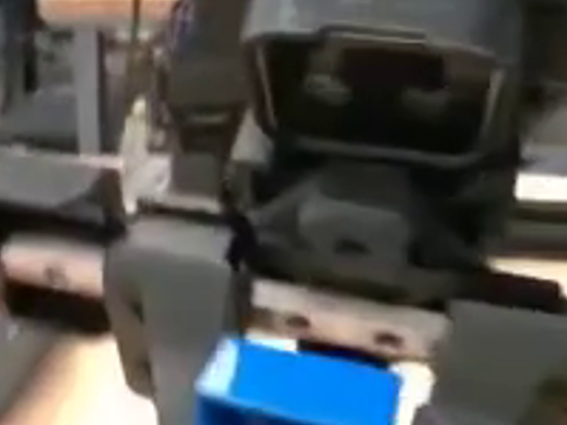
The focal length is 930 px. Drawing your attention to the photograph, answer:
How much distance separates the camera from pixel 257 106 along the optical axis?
7.58 inches

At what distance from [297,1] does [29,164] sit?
80mm

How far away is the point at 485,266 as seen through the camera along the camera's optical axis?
8.30 inches

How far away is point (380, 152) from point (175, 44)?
46.7 centimetres

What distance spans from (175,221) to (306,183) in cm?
3.0

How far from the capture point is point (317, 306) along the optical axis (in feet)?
0.691

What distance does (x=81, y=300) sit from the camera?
239mm

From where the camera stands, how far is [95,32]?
6.963 feet

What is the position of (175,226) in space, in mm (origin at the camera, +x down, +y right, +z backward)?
(3, -25, -207)

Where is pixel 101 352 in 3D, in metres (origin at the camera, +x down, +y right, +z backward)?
(0.083, -0.109, -0.541)

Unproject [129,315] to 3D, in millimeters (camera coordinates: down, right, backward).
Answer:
(23, -35, -204)

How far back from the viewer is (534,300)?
203mm

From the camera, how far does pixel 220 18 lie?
63.4 cm

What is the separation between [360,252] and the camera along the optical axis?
20.4 centimetres

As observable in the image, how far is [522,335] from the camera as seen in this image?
18.5cm
